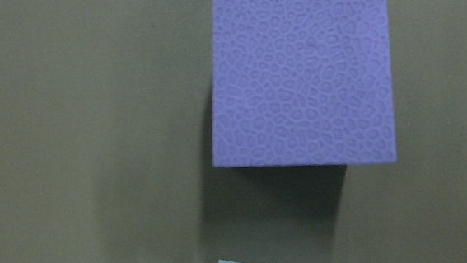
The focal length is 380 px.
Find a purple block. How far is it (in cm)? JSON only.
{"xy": [303, 77], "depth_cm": 12.8}
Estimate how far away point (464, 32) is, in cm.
19.4
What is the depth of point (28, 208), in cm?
17.9
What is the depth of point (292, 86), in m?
0.128
